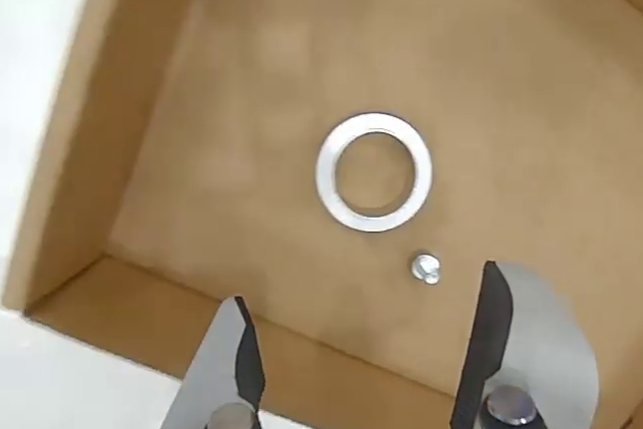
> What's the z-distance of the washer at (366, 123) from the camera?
206 millimeters
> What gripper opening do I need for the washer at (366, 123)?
52 millimeters
